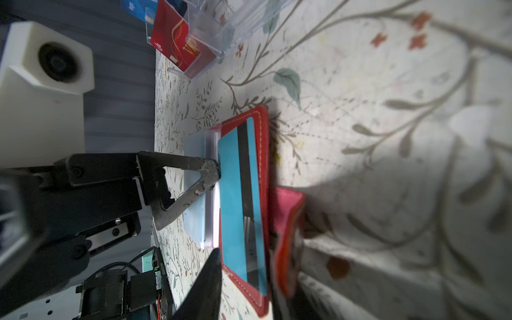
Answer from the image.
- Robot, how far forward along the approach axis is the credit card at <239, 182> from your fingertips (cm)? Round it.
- Around 3 cm to go.
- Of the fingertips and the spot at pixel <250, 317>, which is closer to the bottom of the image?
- The spot at pixel <250, 317> is nearer the bottom of the image than the fingertips.
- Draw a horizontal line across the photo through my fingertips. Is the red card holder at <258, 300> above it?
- No.
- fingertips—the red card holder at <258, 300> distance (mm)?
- 22 mm, roughly.
